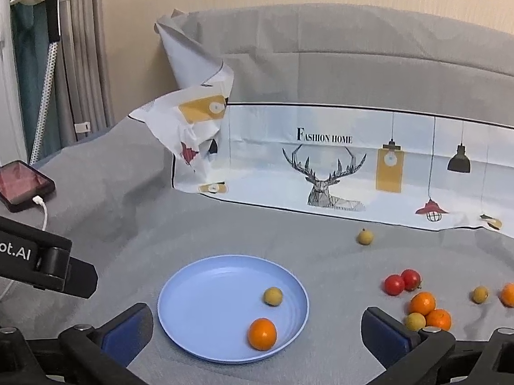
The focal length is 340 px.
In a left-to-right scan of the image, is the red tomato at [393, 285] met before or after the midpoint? After.
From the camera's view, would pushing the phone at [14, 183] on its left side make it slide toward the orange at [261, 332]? Yes.
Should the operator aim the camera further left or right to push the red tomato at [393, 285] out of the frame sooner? Left.
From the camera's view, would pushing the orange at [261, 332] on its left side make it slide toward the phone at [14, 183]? No.
